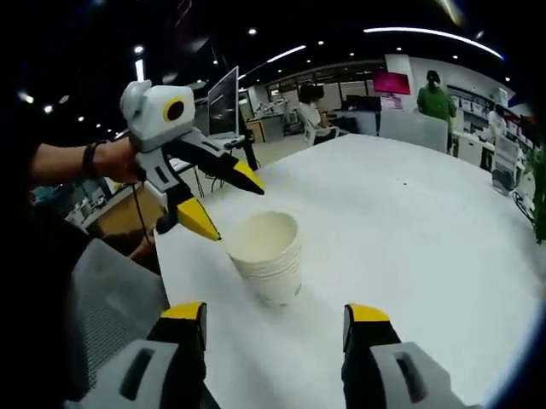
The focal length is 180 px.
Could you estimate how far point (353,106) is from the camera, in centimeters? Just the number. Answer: 319
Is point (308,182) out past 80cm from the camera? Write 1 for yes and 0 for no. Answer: 0
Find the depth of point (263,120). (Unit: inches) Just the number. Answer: 164
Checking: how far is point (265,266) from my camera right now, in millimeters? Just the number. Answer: 156
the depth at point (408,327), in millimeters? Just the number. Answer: 145
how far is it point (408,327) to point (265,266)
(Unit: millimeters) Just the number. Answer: 198
